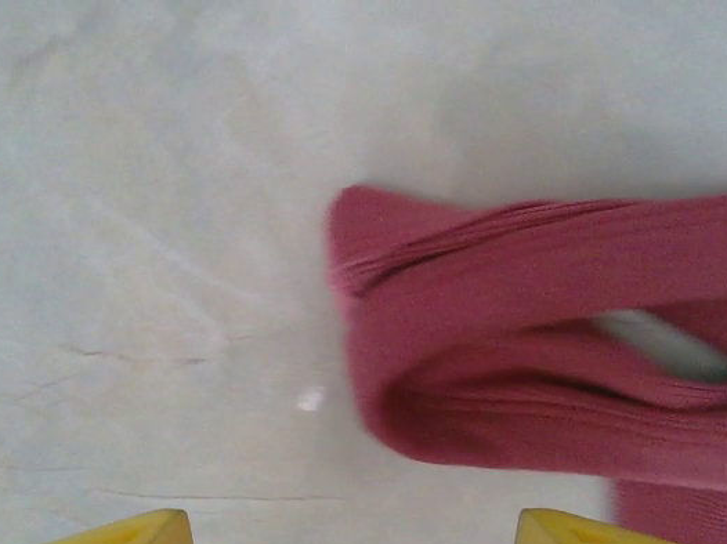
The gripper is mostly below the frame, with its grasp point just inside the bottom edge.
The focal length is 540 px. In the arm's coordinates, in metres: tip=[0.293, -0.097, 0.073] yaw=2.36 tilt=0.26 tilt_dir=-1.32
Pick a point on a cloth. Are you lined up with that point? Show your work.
Cloth: at (481, 366)
Where the gripper would land: (392, 414)
Gap right in the picture ≈ 0.021 m
Gap up in the picture ≈ 0.014 m
Picture right, in the arm's axes = (cos(yaw), sin(yaw)) = (cos(2.36), sin(2.36)) = (-0.710, 0.704)
Picture up, in the arm's axes = (-sin(yaw), cos(yaw)) = (-0.704, -0.710)
Move = gap right × picture right + gap up × picture up = 0.021 × (-0.710, 0.704) + 0.014 × (-0.704, -0.710) = (-0.025, 0.005) m
Target = tip + move = (0.293, -0.097) + (-0.025, 0.005) = (0.268, -0.092) m
Distance to move = √((-0.025)² + 0.005²) = 0.025 m
Lined up (within 0.02 m)? 0.025 ≥ 0.02, so no
